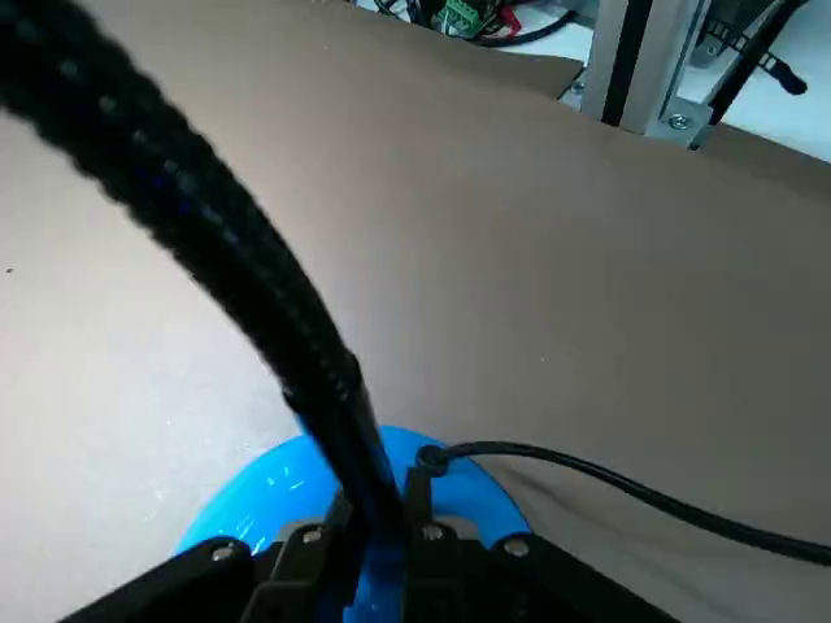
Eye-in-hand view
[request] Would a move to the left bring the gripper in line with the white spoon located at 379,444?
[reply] not in this picture
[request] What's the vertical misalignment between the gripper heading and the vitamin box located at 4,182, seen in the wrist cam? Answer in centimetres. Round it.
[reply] no vitamin box visible
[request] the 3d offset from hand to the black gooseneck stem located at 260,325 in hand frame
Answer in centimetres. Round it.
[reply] left by 1 cm; up by 6 cm; back by 9 cm
